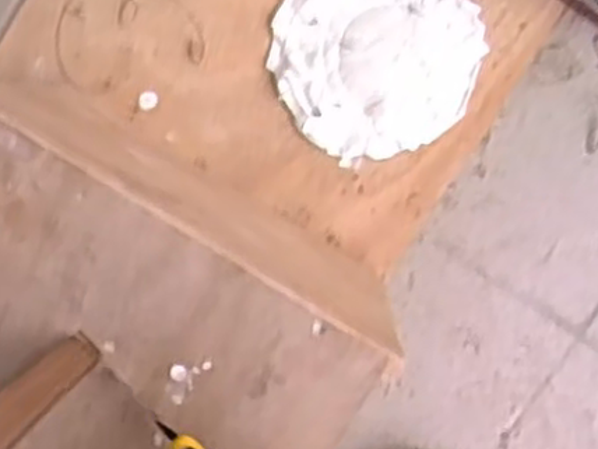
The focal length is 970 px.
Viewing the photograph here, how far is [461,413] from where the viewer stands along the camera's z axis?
899mm

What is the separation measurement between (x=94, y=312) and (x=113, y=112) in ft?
1.080

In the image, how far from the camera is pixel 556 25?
0.862 metres

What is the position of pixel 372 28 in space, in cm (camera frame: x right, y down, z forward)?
(6.3, -16.9, 84.8)

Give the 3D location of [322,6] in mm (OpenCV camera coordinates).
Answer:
(20, -190, 849)

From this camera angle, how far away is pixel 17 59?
869mm

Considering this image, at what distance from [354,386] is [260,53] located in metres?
0.381

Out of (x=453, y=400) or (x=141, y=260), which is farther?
(x=453, y=400)

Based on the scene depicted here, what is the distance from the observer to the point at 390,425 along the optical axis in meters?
0.897

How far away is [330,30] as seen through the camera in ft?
2.789

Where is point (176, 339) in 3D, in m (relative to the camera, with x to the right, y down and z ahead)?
(-0.074, 0.069, 0.582)

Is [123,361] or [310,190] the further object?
[310,190]

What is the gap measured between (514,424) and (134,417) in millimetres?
436

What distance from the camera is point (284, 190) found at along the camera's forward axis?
2.886 ft

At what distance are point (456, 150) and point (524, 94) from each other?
0.248 feet

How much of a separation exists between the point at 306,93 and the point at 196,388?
354mm

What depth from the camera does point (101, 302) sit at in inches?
22.81

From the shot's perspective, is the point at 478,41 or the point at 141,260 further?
the point at 478,41

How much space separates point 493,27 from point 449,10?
4.3 cm

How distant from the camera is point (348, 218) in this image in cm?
88.3

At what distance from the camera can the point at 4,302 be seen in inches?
22.78
